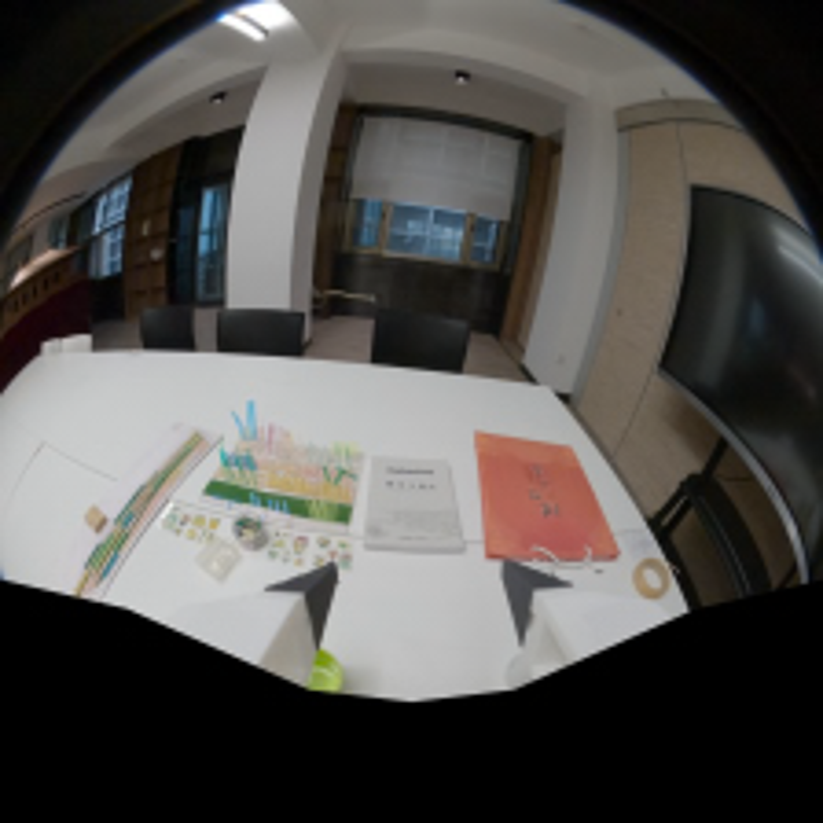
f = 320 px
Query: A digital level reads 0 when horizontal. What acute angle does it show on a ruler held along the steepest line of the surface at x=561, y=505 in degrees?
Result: 1
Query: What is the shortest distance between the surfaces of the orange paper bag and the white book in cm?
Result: 3.9
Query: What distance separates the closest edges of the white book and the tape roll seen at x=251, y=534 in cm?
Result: 16.5
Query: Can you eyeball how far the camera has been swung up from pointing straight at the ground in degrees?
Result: 59
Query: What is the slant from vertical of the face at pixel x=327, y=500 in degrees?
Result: 84
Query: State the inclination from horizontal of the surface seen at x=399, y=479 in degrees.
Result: 3
